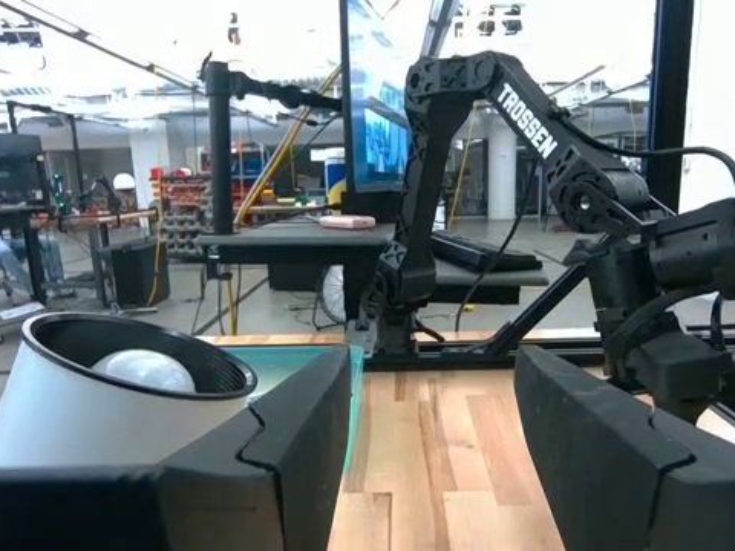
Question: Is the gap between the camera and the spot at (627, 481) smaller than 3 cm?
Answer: No.

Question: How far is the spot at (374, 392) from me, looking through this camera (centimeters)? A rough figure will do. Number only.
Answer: 64

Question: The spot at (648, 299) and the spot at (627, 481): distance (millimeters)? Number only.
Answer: 398

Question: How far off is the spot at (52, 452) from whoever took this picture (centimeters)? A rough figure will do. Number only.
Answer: 20

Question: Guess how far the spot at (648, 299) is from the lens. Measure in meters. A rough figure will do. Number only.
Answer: 0.41

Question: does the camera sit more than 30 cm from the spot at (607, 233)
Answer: Yes.

